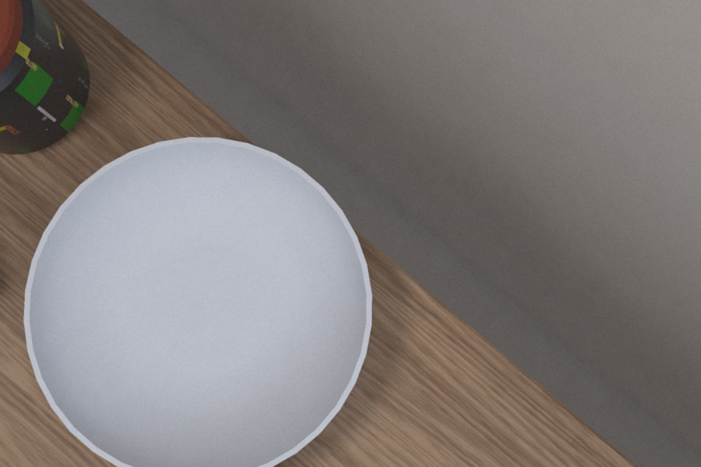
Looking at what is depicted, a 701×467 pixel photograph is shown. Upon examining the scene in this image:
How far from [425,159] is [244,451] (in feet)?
1.866

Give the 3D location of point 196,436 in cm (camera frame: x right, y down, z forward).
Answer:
(-8.6, 11.4, 51.2)

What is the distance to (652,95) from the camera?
0.507 m

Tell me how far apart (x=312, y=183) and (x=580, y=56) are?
0.174 metres

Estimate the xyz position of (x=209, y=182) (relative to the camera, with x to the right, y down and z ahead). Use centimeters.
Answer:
(-8.1, -3.0, 52.6)

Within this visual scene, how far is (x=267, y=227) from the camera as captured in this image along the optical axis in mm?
534

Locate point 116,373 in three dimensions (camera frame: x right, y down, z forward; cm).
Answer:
(-13.4, 8.0, 52.1)

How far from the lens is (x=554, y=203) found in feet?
2.650

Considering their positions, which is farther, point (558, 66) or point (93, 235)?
point (558, 66)

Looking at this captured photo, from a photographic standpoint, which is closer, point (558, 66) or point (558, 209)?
point (558, 66)

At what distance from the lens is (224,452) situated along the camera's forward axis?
0.503 meters

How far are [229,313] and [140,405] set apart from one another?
72mm

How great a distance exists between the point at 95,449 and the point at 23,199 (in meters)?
0.159

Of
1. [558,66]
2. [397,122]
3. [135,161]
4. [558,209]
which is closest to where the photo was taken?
[135,161]

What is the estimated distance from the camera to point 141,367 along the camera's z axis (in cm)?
52.8

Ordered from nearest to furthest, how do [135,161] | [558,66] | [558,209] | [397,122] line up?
[135,161], [558,66], [558,209], [397,122]

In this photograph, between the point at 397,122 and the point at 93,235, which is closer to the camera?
the point at 93,235

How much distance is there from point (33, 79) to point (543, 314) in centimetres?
95.3

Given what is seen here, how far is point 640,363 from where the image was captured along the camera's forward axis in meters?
1.101

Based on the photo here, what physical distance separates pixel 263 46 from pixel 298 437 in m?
0.720

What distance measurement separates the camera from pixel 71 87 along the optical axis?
0.509 meters

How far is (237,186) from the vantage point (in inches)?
20.75

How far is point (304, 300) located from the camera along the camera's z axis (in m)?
0.532
